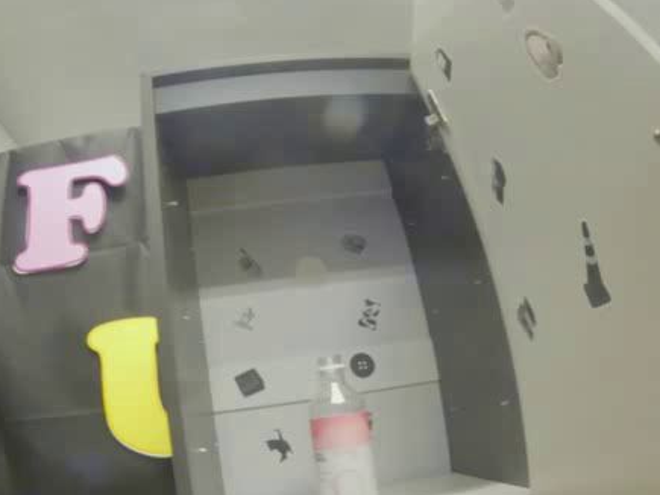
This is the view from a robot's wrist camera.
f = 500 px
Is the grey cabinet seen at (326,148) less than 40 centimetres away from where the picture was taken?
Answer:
no
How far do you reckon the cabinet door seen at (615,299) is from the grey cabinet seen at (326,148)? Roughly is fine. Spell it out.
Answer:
fifty-nine centimetres
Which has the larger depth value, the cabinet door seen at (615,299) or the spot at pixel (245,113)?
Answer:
the spot at pixel (245,113)
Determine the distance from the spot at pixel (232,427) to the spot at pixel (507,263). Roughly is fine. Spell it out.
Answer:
forty-eight centimetres
